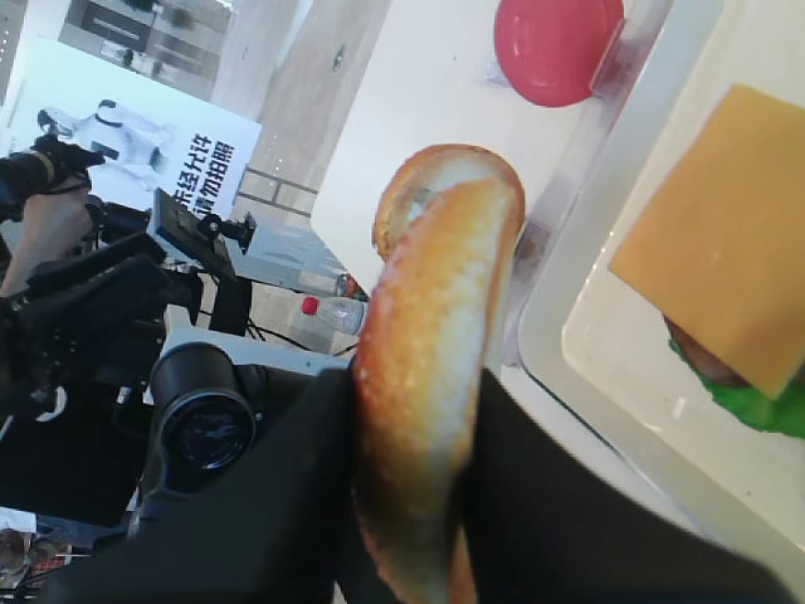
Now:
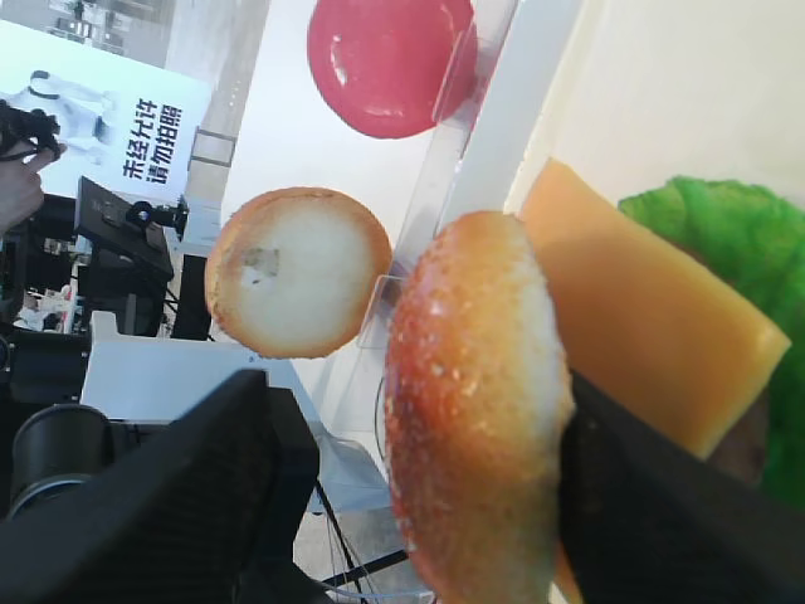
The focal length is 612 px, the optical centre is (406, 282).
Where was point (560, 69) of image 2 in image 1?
[705, 51]
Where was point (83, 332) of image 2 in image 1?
[157, 322]
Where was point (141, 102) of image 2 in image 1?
[197, 137]
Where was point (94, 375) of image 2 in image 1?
hidden
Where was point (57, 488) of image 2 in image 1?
[204, 398]
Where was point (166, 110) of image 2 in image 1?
[219, 146]
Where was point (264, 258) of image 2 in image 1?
[429, 199]
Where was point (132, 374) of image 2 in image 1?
hidden
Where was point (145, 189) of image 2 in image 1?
hidden
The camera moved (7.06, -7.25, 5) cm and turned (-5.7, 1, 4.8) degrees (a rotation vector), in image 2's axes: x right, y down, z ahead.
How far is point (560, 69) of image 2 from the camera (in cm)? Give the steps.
In image 1: (705, 51)
Lens distortion: small
With the camera's turn undone = (705, 51) rotated by (5.7, -1, -4.8) degrees = (682, -44)
Parallax in x = 682 − 560 = 122 px
Pixels from centre = 682 − 406 = 276 px
Depth = (focal length × move right − pixels from centre × move ahead) / parallax = (612 × 7.06 − 276 × 5) / 122 = (4320.72 − 1380) / 122 = 2940.72 / 122 = 24.1 cm
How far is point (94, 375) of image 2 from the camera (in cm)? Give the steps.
In image 1: hidden, so can't triangulate
Depth by eye ≈ 84.3 cm
